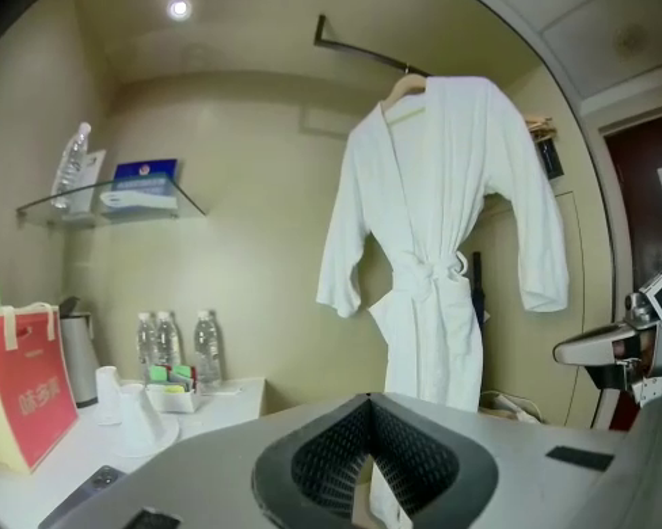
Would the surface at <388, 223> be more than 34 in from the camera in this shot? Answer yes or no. No.
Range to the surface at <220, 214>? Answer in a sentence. In this image, the depth of the surface at <220, 214> is roughly 23.4 in.
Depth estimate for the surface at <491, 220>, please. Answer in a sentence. The image puts the surface at <491, 220> at a depth of 28.3 in.
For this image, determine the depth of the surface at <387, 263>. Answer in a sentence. Measured from the camera, the surface at <387, 263> is 27.0 in away.
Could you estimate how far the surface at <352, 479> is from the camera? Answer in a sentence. The camera's distance to the surface at <352, 479> comes out to 2.8 in.
